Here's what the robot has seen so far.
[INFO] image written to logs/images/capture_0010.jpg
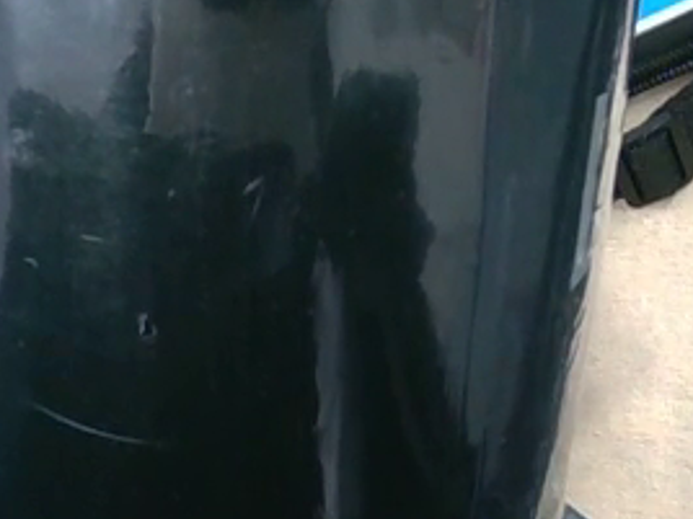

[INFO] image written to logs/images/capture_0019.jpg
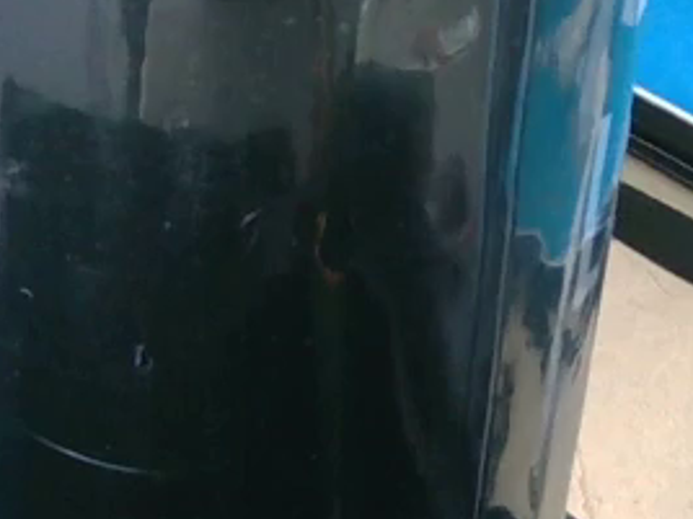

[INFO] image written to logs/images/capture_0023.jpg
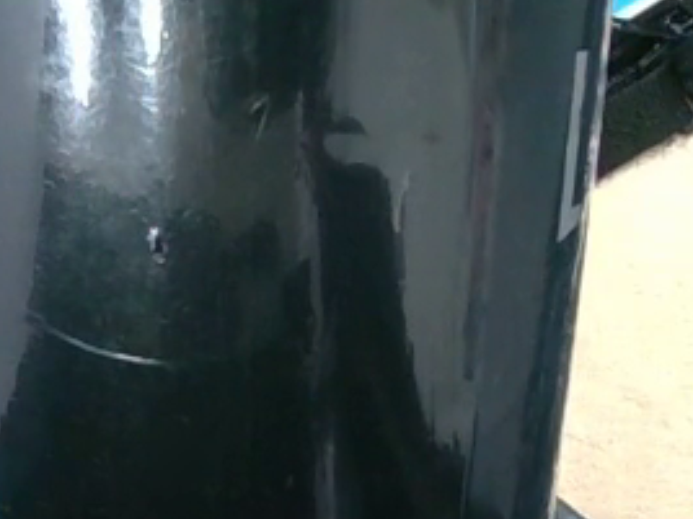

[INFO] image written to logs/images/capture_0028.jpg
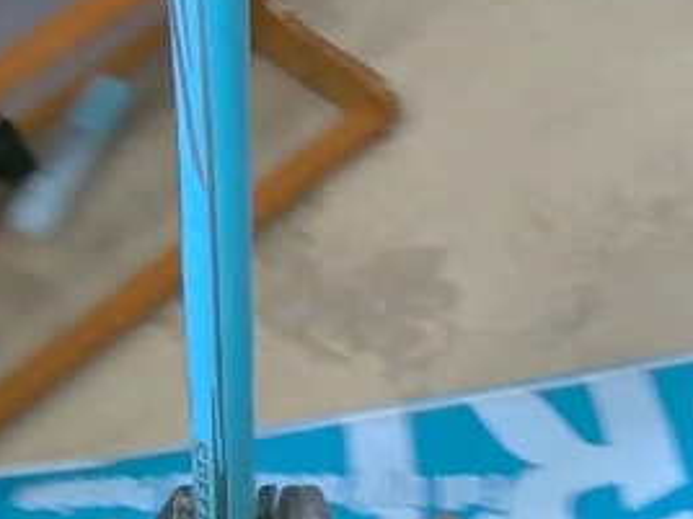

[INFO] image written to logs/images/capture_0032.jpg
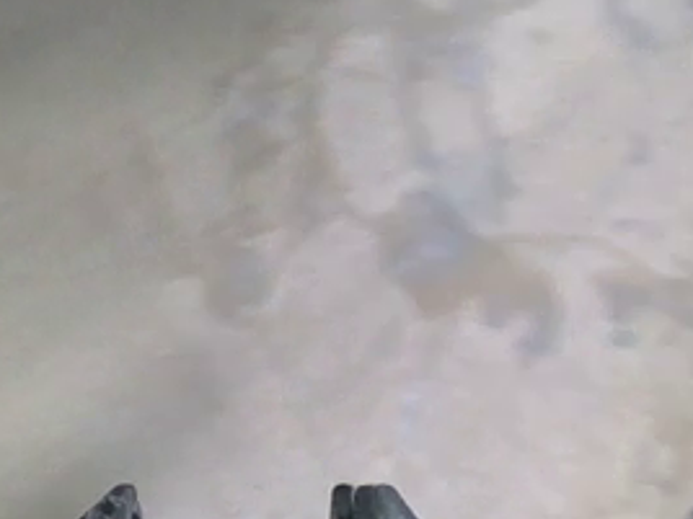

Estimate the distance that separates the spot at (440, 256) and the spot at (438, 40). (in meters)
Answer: 0.053 m
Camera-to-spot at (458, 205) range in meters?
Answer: 0.246 m
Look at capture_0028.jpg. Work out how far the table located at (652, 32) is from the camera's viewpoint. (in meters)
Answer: 0.690 m
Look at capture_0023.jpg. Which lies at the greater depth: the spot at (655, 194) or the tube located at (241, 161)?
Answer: The spot at (655, 194)
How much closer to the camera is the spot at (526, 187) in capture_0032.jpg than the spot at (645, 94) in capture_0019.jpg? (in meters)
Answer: 0.124 m
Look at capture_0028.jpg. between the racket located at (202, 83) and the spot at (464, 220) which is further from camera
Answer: The spot at (464, 220)
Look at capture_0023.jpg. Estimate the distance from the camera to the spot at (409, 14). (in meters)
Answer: 0.072 m
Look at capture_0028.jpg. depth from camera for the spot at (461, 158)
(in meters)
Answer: 0.649 m
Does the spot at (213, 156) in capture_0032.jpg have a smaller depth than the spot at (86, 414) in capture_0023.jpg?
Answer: No
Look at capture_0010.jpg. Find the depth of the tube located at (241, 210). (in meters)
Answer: 0.066 m
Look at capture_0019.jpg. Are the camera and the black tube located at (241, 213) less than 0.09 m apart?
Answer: Yes
